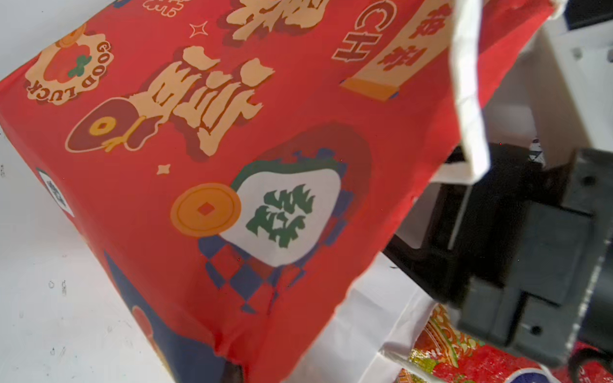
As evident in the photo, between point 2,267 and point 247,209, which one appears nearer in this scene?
point 247,209

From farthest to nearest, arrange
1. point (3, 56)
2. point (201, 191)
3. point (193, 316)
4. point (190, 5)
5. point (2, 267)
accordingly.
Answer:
point (3, 56) > point (2, 267) > point (190, 5) > point (201, 191) > point (193, 316)

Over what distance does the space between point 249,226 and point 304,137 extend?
37 millimetres

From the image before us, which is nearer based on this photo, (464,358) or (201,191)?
(201,191)

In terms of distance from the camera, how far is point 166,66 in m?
0.164

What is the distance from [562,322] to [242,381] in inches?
3.87

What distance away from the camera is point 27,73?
184mm

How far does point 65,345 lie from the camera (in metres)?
0.232

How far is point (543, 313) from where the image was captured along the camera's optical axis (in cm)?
11.9

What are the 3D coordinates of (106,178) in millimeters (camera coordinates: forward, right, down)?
(127, -86, -5)

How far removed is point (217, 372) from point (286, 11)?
6.25 inches

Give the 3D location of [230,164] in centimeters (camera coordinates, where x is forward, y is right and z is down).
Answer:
(12.1, -3.0, -1.0)

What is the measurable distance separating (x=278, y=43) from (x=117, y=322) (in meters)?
0.238

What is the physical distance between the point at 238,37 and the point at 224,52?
1.2 cm

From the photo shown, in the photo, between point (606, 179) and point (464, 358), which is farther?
point (464, 358)

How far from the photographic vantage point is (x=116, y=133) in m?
0.141

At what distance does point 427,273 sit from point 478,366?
168mm

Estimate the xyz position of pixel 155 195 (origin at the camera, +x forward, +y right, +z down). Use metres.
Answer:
(0.119, -0.059, 0.001)

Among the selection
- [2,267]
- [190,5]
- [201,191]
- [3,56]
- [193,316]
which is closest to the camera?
[193,316]

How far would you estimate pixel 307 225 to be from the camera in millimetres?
105

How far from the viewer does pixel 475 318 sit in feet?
0.413

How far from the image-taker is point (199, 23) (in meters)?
0.183

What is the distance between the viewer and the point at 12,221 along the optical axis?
9.52 inches
